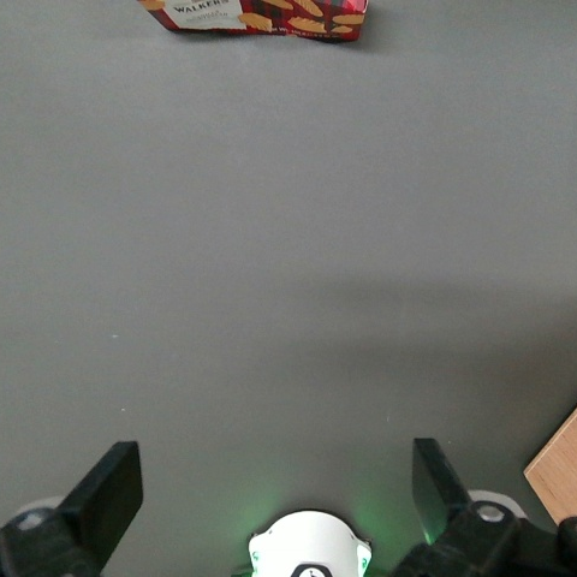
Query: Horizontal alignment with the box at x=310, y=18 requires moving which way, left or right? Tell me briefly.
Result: My answer: right.
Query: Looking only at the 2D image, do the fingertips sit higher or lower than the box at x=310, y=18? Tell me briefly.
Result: The fingertips are lower in the 2D image.
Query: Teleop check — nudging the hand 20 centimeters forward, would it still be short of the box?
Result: yes
